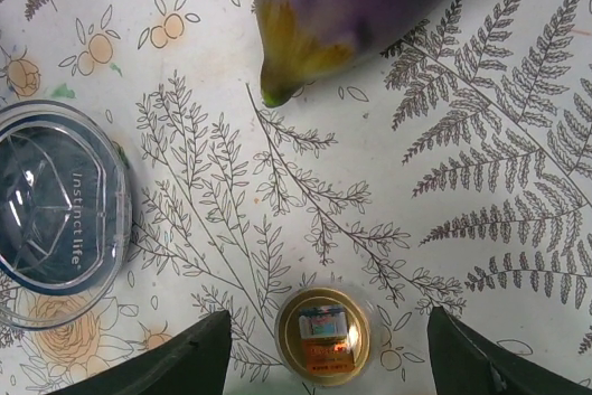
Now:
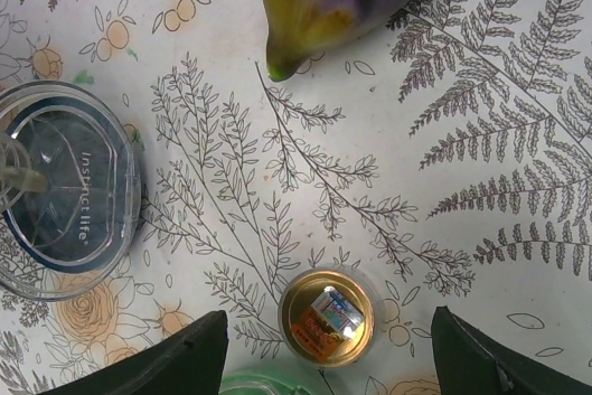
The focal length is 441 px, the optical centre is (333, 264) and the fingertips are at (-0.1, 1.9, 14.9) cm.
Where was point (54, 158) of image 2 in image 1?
[36, 176]
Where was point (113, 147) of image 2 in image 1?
[102, 166]
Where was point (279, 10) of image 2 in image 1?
[276, 40]
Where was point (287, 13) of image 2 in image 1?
[284, 44]
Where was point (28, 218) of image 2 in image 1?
[9, 239]
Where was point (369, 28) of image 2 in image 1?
[366, 58]
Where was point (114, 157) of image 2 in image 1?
[103, 176]
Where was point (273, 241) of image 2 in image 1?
[264, 264]
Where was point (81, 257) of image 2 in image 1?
[68, 280]
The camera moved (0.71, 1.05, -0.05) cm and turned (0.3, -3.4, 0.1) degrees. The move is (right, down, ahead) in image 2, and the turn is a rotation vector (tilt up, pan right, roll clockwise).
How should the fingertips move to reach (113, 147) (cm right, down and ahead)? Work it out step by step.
In image 1: (102, 166)
Lens distortion: small
With the camera's turn undone = (102, 166) rotated by (-0.3, 3.4, -0.1) degrees = (134, 172)
Disparity in y = 172 - 147 = 25 px
Pixels from centre = 172 - 264 = -92 px
Depth = (focal length * move down - pixels from centre * move ahead) / disparity = (441 * 1.05 - (-92) * (-0.05)) / 25 = (463.05 - 4.6) / 25 = 458.45 / 25 = 18.3 cm
Right of the camera = (x - centre x) * depth / focal length = (113 - 333) * 18.3 / 441 = -9.1 cm
Down from the camera = (y - centre y) * depth / focal length = (147 - 264) * 18.3 / 441 = -4.9 cm
From the fingertips = (right, down, depth) - fingertips = (-9.1, -4.9, 18.3) - (-0.1, 1.9, 14.9) = (-9.0, -6.8, 3.4) cm
Between the fingers? no
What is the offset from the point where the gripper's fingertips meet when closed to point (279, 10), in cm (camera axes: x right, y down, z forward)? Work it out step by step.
In image 1: (276, 40)
Lens distortion: small
With the camera's turn undone = (276, 40) rotated by (-0.3, 3.4, -0.1) degrees = (302, 44)
Disparity in y = 44 - 10 = 34 px
Pixels from centre = 44 - 264 = -220 px
Depth = (focal length * move down - pixels from centre * move ahead) / disparity = (441 * 1.05 - (-220) * (-0.05)) / 34 = (463.05 - 11) / 34 = 452.05 / 34 = 13.3 cm
Right of the camera = (x - centre x) * depth / focal length = (279 - 333) * 13.3 / 441 = -1.6 cm
Down from the camera = (y - centre y) * depth / focal length = (10 - 264) * 13.3 / 441 = -7.7 cm
From the fingertips = (right, down, depth) - fingertips = (-1.6, -7.7, 13.3) - (-0.1, 1.9, 14.9) = (-1.5, -9.6, -1.6) cm
Between the fingers? no
